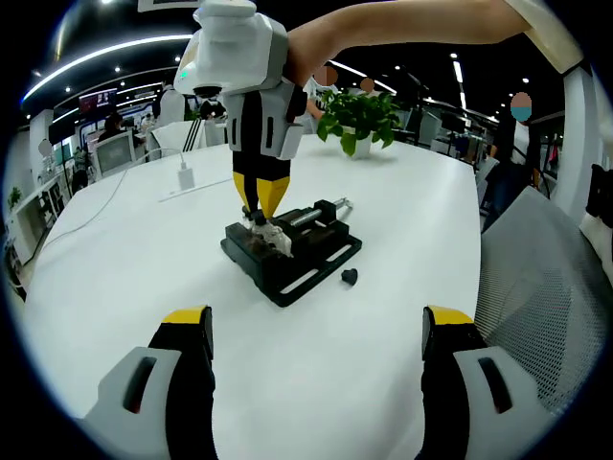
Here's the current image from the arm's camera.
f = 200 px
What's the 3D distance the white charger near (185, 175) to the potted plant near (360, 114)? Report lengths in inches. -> 24 inches.
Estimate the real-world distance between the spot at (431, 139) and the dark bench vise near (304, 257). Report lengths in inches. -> 216 inches.
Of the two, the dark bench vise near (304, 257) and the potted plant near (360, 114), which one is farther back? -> The potted plant.
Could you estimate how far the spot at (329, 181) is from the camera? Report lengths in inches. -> 20 inches.
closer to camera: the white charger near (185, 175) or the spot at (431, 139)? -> The white charger near (185, 175).
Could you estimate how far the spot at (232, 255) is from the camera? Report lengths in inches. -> 9 inches.
